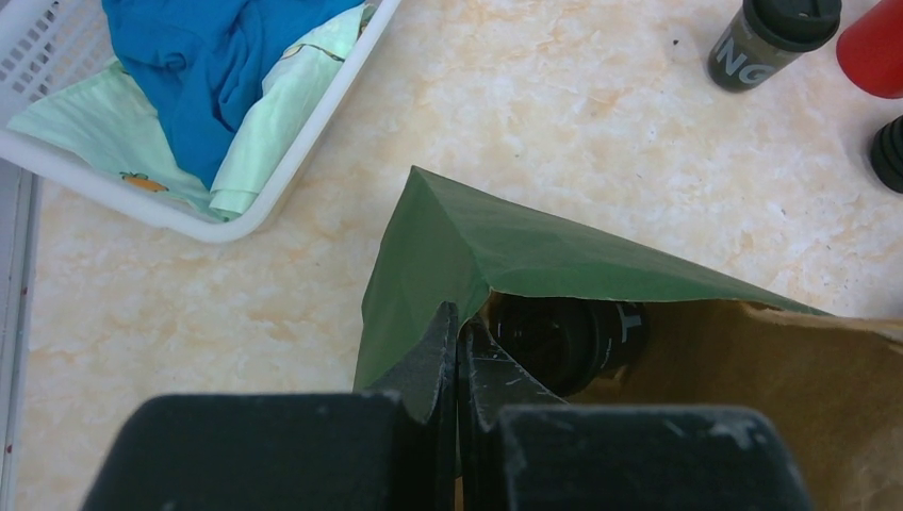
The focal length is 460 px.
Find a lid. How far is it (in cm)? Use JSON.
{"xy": [794, 23], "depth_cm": 41.3}
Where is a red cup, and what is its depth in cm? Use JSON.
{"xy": [870, 43], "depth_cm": 50.6}
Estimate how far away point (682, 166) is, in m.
0.485
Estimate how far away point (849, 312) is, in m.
0.453
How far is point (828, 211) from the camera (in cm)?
48.3
